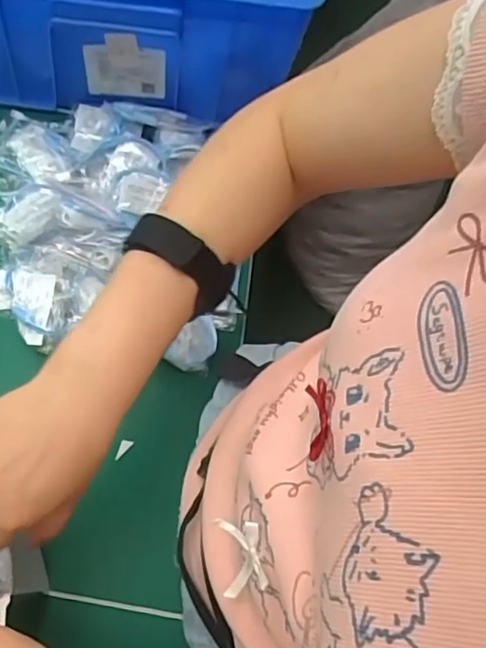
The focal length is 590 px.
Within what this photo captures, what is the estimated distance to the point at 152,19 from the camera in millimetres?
521

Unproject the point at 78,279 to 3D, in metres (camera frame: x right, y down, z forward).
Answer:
(-0.155, -0.038, 0.531)

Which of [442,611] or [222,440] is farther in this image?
[222,440]

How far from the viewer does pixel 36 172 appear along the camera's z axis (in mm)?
570

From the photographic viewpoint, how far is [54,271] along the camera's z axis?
1.750ft

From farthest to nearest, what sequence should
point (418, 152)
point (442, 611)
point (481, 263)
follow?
point (418, 152) → point (481, 263) → point (442, 611)

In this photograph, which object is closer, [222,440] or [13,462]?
[13,462]

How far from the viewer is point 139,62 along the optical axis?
0.584 m

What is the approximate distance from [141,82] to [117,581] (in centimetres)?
47.9

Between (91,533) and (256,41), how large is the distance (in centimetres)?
46.7

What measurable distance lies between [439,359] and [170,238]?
164mm

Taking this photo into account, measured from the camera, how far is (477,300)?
0.684 feet

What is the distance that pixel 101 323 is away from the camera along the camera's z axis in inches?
12.23

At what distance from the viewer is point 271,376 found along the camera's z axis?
36.5cm

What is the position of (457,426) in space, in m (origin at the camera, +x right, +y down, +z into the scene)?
(0.065, 0.034, 0.201)

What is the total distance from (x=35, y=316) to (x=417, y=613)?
1.344ft

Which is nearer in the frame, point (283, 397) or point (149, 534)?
point (283, 397)

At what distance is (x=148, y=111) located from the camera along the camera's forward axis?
60.7cm

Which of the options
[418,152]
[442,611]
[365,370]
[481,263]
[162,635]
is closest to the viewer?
[442,611]

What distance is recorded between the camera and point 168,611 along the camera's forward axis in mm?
464

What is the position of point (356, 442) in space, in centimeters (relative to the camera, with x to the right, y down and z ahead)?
(3.9, 4.6, 22.6)

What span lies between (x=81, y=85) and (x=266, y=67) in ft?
0.606

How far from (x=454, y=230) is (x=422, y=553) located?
109 mm
